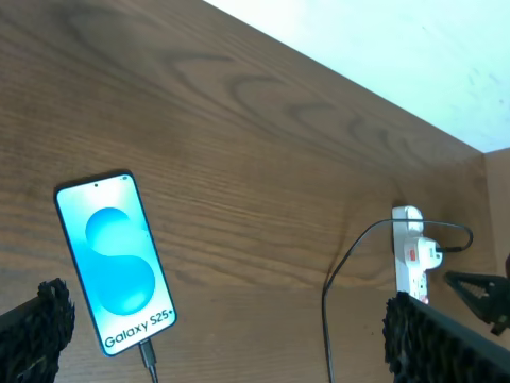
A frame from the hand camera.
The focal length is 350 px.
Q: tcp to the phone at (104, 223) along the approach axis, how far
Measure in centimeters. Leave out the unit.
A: 20.2
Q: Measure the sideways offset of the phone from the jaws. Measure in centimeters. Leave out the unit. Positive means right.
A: -11.5
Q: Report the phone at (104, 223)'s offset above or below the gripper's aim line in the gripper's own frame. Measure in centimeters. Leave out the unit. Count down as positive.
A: 9.4
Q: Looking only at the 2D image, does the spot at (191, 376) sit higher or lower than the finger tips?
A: lower
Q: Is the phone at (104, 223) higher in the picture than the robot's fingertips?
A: yes
